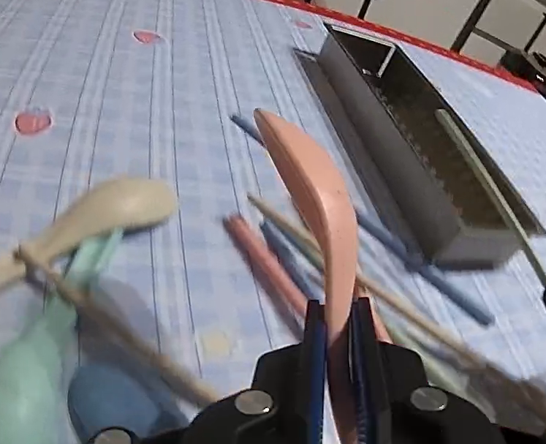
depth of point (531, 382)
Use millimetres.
About 232 millimetres

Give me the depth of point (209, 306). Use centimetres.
About 20.7 centimetres

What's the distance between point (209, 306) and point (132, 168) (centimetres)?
About 9.8 centimetres

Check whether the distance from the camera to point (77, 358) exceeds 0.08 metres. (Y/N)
Y

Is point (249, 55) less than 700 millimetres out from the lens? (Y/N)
Y

